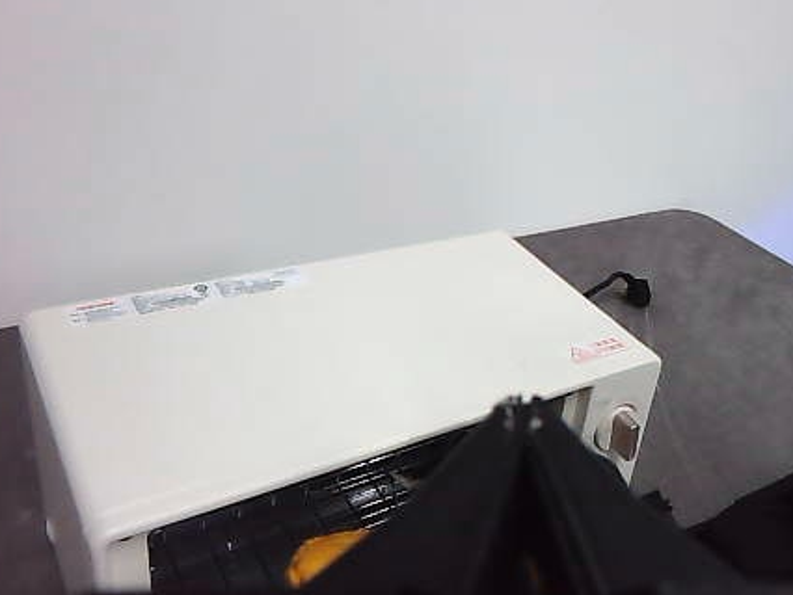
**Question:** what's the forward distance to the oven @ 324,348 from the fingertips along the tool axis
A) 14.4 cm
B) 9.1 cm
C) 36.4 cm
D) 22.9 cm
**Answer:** C

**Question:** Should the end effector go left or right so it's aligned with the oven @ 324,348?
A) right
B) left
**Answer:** B

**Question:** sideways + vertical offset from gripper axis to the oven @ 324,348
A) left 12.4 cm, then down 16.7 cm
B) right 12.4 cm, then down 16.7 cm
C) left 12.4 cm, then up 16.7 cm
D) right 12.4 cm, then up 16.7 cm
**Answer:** A

